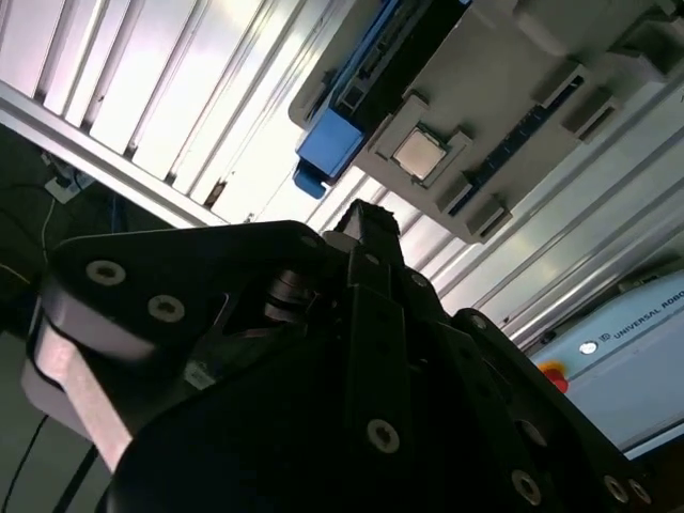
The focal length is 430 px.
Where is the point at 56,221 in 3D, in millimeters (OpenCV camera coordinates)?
(-916, -106, 1354)

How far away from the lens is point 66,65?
0.34 meters

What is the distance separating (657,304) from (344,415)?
435 mm

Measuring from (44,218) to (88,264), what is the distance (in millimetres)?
1575

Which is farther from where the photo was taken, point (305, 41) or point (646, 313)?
point (646, 313)

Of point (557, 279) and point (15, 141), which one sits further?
point (15, 141)

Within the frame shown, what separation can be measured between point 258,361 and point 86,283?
3.2cm

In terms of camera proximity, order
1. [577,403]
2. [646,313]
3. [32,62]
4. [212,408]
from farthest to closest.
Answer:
[577,403], [646,313], [32,62], [212,408]

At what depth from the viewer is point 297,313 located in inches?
4.37

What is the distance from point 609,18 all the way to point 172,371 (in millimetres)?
367

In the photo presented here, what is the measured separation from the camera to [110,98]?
35.0cm

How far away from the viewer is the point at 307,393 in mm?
74

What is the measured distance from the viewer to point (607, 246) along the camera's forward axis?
15.74 inches

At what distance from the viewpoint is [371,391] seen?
0.07 meters

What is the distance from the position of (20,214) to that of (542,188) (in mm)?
1557

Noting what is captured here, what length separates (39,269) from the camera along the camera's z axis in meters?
1.46

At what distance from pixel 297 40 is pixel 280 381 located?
1.016 feet

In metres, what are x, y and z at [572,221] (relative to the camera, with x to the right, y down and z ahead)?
(0.214, -0.030, 0.388)

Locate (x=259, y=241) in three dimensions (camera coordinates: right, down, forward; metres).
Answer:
(-0.020, -0.003, 0.104)

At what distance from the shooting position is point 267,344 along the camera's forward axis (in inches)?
3.99

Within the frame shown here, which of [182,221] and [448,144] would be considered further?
[182,221]

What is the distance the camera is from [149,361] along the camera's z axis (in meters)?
0.07

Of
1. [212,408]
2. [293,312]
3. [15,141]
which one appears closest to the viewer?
[212,408]
